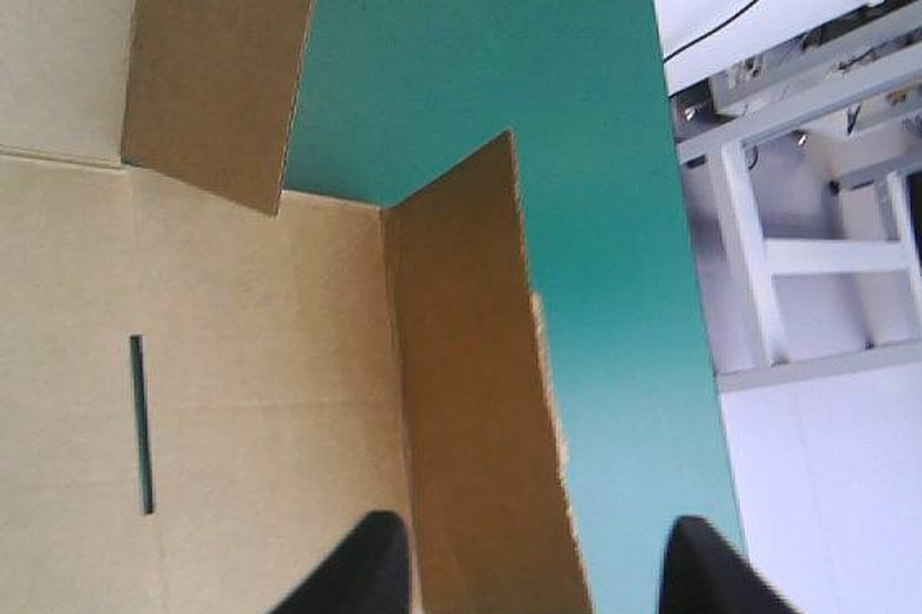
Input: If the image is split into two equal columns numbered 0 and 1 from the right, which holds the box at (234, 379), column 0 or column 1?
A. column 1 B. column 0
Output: A.
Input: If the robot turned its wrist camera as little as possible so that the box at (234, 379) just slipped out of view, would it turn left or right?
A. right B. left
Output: A.
